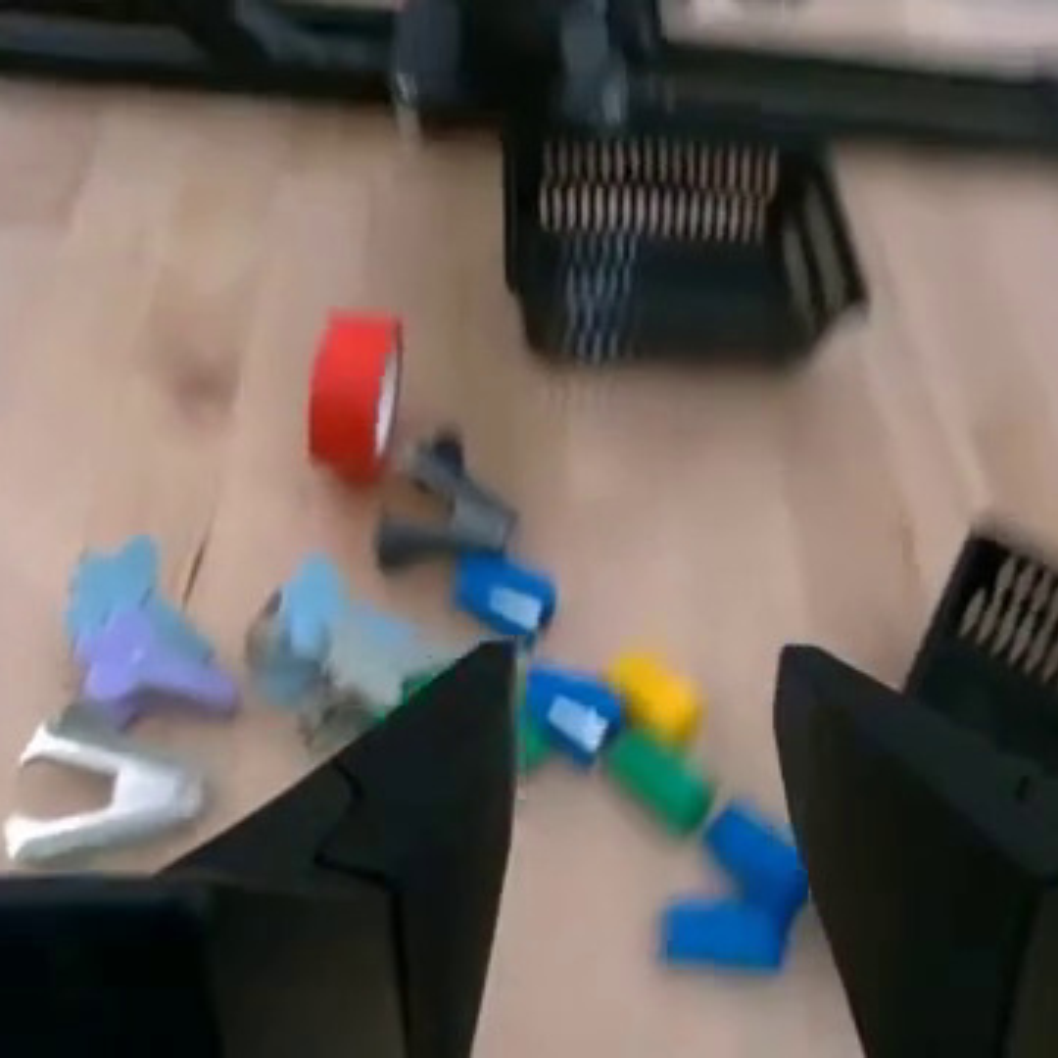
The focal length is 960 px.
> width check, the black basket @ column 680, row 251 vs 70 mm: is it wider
Yes
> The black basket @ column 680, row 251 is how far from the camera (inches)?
18.9 in
